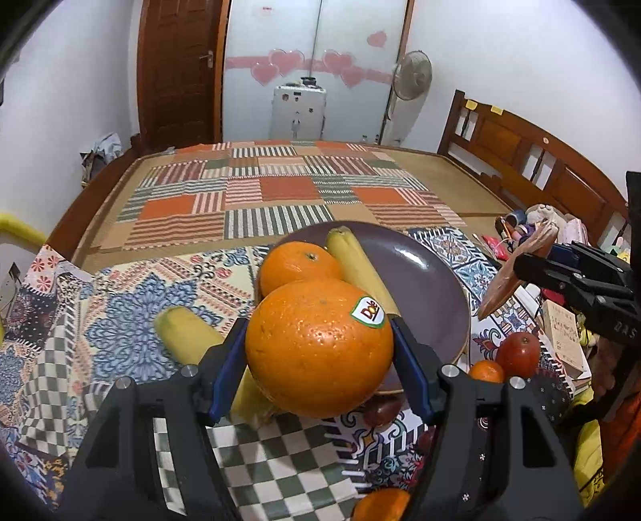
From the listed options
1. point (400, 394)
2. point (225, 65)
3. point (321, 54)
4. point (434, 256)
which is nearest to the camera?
point (400, 394)

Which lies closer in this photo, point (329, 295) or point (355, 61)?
point (329, 295)

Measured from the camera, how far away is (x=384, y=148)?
52.31 inches

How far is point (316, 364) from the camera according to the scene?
0.079 metres

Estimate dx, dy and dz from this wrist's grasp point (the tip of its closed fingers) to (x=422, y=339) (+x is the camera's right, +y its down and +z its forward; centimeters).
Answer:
(8.6, 3.4, 5.7)

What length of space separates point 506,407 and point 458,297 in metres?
0.178

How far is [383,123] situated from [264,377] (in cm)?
224.3

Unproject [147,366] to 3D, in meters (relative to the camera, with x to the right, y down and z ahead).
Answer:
(-0.141, 0.088, 0.148)

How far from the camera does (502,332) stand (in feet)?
0.695

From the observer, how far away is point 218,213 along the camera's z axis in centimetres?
63.0

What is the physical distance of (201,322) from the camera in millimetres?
156

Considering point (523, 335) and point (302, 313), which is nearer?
point (302, 313)

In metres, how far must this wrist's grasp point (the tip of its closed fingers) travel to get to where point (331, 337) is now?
0.047

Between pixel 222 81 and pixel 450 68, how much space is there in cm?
170.6

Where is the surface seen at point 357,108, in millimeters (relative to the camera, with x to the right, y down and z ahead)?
(317, -1329, 1880)

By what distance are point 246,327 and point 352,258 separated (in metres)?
0.124

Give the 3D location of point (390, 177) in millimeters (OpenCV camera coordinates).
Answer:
(289, -341, 971)

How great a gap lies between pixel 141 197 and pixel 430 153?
1.682 m

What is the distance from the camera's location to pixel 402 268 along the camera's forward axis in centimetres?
25.2

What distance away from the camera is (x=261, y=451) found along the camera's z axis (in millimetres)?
120

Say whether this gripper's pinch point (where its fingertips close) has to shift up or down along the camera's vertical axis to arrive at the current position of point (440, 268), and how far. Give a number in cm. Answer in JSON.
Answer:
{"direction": "up", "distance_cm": 2.4}

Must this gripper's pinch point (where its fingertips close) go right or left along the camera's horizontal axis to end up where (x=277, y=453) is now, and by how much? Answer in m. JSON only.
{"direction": "left", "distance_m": 0.029}

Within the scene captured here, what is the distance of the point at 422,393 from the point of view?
0.222 feet

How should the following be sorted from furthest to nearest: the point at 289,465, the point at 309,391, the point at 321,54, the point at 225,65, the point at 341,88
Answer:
the point at 341,88
the point at 321,54
the point at 225,65
the point at 289,465
the point at 309,391

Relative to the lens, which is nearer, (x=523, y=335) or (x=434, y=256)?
(x=523, y=335)

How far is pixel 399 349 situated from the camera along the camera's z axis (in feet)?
0.306

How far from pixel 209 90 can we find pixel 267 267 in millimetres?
2560
